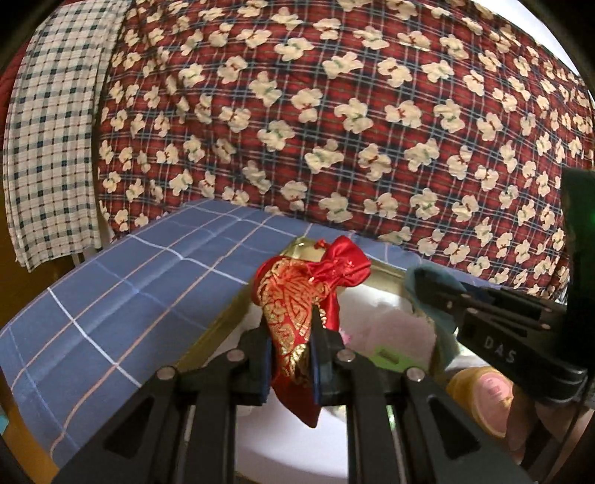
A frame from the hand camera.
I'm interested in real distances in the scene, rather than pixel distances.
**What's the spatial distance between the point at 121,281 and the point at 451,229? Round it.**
64 cm

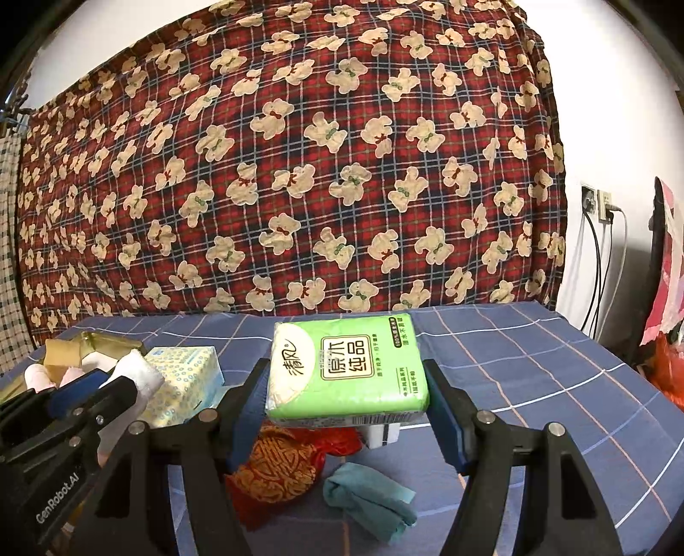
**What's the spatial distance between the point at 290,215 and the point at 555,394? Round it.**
47 cm

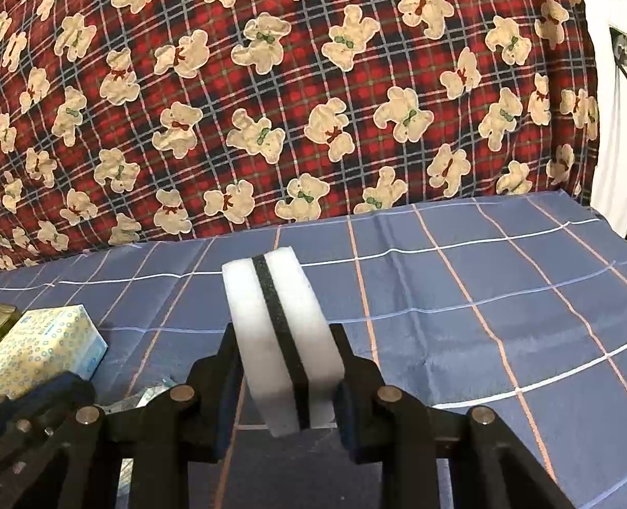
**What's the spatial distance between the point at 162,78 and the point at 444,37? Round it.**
35 cm

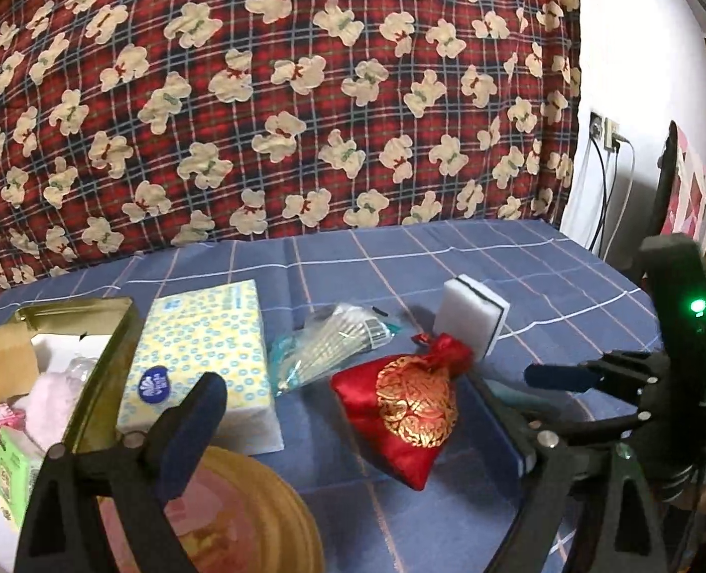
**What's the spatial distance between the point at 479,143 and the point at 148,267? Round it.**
57 cm

